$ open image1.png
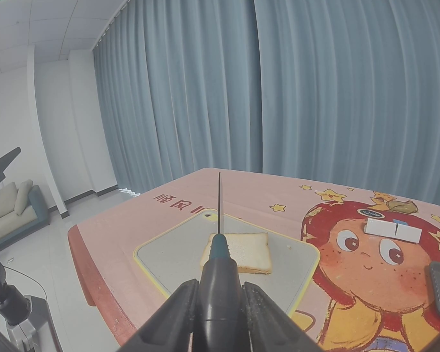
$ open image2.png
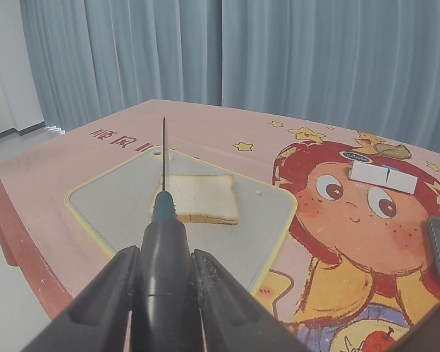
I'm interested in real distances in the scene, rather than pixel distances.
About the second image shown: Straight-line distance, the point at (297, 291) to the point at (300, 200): 4.9 inches.
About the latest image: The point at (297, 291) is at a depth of 6.6 inches.
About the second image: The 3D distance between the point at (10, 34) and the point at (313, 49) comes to 142.4 inches.
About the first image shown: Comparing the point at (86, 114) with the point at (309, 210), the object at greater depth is the point at (86, 114).
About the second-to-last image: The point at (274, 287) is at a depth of 6.7 inches.
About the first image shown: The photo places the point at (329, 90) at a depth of 30.6 inches.
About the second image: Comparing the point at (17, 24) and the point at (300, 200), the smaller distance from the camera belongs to the point at (300, 200).
